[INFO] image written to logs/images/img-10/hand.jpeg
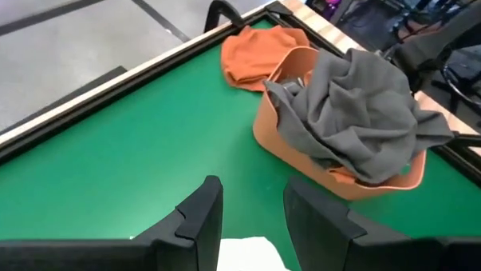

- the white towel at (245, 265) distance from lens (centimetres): 28
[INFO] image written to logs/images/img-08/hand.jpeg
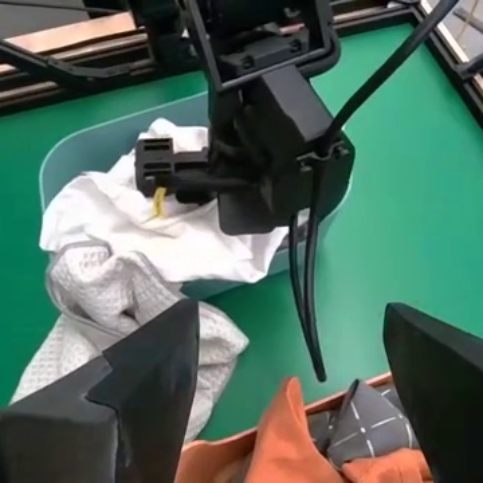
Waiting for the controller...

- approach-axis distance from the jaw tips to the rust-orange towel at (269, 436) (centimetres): 14
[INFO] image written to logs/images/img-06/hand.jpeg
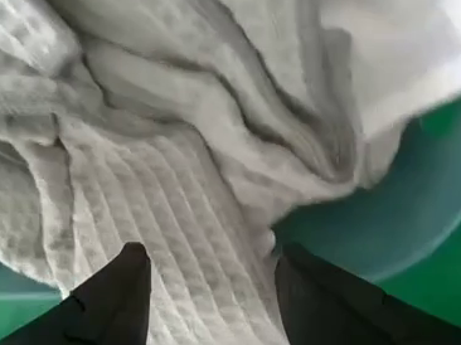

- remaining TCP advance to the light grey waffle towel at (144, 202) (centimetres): 4
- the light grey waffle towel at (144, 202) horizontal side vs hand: left
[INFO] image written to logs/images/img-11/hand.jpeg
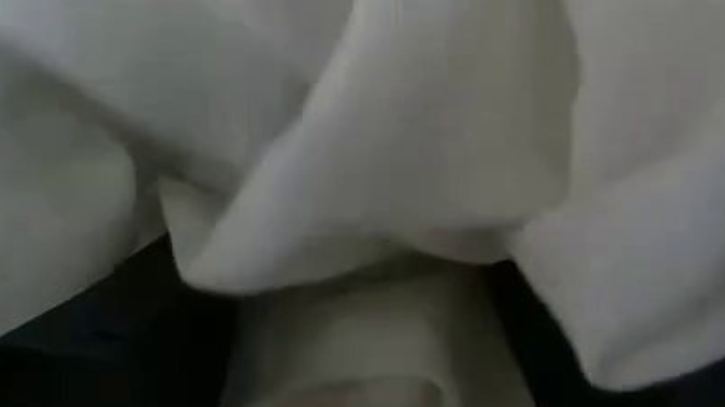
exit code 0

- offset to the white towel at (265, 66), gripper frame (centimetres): left: 1 / up: 4 / back: 3
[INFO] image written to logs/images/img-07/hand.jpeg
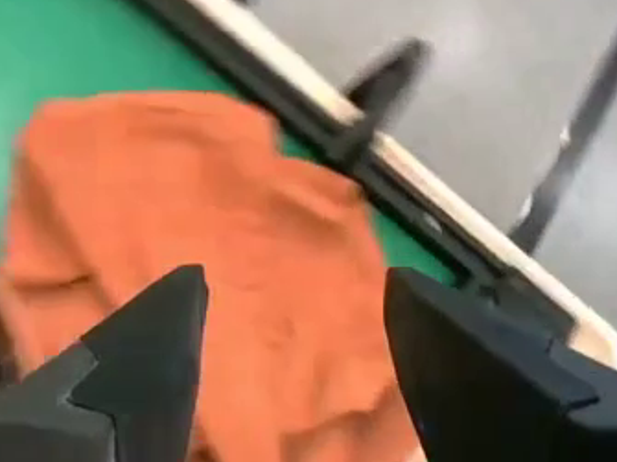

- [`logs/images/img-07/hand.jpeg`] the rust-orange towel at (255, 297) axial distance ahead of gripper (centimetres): 20
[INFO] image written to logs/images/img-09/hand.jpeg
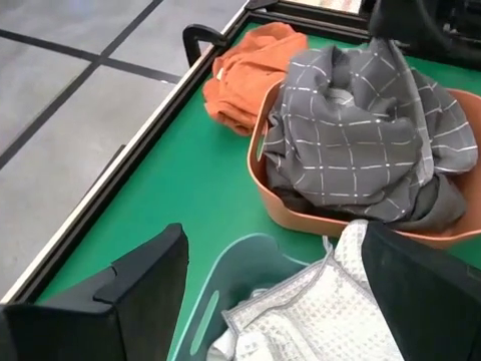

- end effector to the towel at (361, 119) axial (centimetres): 28
